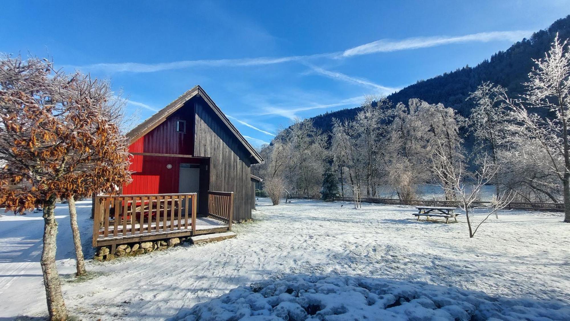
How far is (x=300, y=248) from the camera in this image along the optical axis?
664cm

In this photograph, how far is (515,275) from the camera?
185 inches

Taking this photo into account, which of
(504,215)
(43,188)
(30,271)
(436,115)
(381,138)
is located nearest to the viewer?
(43,188)

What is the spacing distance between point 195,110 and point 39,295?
702 centimetres

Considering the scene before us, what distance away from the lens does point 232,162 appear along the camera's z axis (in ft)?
34.4

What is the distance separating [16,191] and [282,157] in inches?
1304

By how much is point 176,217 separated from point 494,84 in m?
52.6

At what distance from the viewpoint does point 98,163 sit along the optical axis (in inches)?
137

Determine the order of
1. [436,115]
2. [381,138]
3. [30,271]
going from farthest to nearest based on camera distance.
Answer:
[381,138] → [436,115] → [30,271]

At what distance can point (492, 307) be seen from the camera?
3127mm

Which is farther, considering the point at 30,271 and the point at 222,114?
the point at 222,114

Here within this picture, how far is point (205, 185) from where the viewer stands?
1025 centimetres

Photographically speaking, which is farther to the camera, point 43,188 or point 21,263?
point 21,263

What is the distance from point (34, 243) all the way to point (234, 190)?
6.70 meters

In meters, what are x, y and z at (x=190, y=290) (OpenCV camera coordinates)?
(-1.66, 2.29, 4.12)

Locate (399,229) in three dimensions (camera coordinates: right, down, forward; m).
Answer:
(4.68, 2.82, 9.59)

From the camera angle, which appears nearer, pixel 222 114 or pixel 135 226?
pixel 135 226

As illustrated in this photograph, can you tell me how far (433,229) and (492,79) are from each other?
156ft

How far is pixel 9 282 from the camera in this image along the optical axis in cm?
469

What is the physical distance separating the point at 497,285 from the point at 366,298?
8.95 feet

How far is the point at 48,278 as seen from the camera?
332cm

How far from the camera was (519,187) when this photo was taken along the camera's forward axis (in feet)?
54.6

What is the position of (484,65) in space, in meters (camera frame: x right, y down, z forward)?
(42.10, -20.16, 49.59)
